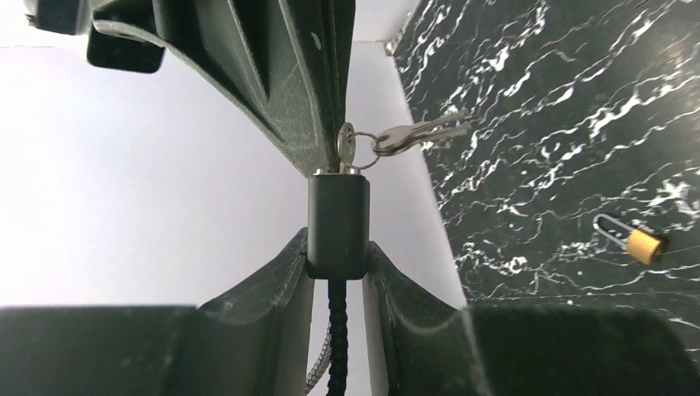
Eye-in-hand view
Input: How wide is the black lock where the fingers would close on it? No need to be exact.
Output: 2 cm
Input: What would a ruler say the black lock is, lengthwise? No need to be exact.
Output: 3 cm
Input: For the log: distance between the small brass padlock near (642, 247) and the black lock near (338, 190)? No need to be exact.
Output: 41 cm
